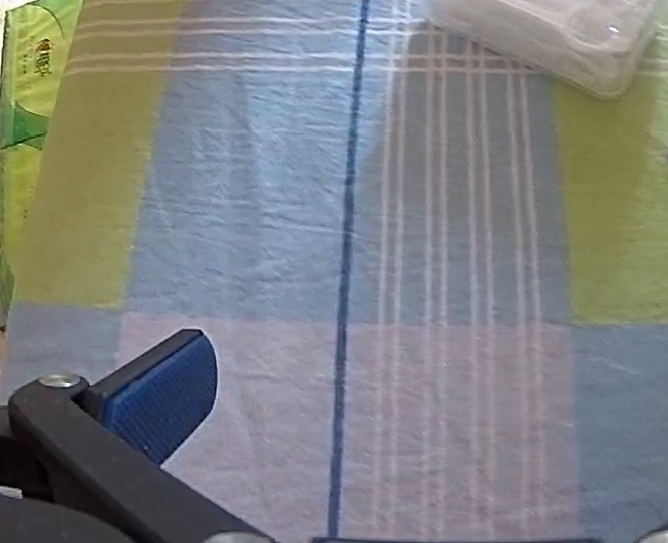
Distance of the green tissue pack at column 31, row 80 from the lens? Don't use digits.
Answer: fifty-two centimetres
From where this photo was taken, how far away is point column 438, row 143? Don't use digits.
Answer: twenty-six centimetres
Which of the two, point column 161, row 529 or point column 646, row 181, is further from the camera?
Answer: point column 646, row 181
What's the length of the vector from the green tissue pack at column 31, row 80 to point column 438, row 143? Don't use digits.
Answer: thirty-eight centimetres
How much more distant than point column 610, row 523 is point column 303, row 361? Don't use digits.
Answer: three centimetres
